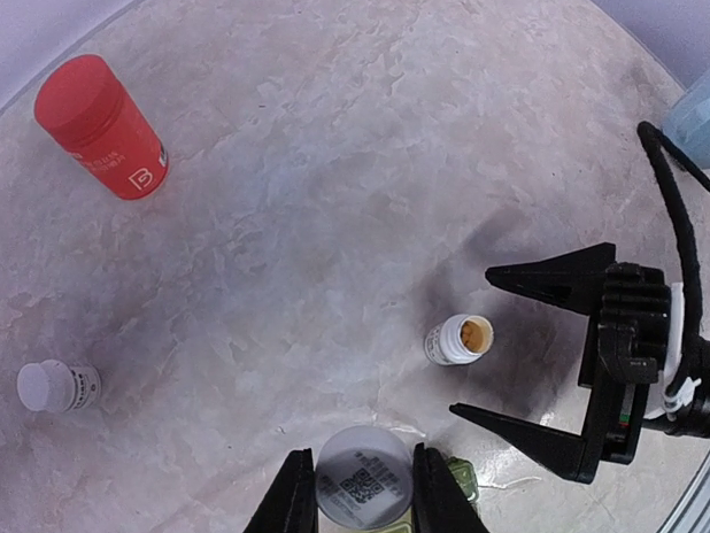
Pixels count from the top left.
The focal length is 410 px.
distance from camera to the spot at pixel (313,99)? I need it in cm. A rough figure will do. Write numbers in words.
Thirty centimetres.

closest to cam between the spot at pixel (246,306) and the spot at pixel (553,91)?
The spot at pixel (246,306).

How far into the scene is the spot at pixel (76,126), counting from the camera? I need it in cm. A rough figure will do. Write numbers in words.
Seventeen centimetres.

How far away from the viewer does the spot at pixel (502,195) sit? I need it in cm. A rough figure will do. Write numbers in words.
Twenty-nine centimetres.

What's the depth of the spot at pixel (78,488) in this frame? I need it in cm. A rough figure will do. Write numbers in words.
Twenty-two centimetres.

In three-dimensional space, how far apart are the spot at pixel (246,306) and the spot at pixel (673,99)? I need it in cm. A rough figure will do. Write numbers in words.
Forty-nine centimetres.

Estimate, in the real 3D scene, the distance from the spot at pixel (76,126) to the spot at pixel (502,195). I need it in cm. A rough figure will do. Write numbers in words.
Twenty-eight centimetres.

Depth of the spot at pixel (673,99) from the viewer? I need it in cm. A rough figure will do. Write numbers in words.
Thirty-three centimetres.

